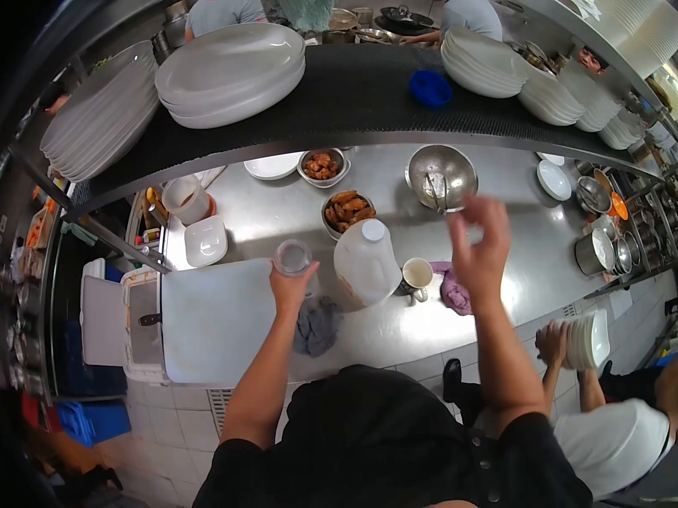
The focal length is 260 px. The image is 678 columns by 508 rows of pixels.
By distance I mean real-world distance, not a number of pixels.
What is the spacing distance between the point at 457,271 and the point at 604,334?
0.679m

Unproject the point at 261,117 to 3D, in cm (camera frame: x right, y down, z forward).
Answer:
(-10.9, -18.0, 30.4)

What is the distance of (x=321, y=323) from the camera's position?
68.0 centimetres

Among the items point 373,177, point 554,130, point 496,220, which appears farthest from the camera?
point 373,177

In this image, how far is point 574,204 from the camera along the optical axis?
36.93 inches

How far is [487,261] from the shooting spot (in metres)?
0.276

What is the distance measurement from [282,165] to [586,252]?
129.0 centimetres

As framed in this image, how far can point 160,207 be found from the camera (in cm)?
75.5

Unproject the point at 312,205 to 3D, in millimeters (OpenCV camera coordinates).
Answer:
(-88, -157, 831)

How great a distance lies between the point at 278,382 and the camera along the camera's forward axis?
42.8 cm

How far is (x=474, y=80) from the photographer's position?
0.314m

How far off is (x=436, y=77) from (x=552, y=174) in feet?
3.471

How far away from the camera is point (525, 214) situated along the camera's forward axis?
88.7cm

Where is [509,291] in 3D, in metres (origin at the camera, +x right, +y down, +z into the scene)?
(0.581, 0.131, 0.752)

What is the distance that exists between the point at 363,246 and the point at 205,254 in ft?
1.726

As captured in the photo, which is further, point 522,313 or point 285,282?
point 522,313

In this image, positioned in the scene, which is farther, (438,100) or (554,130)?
(554,130)

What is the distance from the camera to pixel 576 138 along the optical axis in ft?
1.197

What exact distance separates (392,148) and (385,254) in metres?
0.687

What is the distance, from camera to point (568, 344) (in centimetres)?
47.0

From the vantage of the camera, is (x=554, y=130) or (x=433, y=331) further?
(x=433, y=331)

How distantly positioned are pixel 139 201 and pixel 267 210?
0.872 m

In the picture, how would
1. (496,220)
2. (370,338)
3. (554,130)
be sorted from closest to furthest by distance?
1. (496,220)
2. (554,130)
3. (370,338)
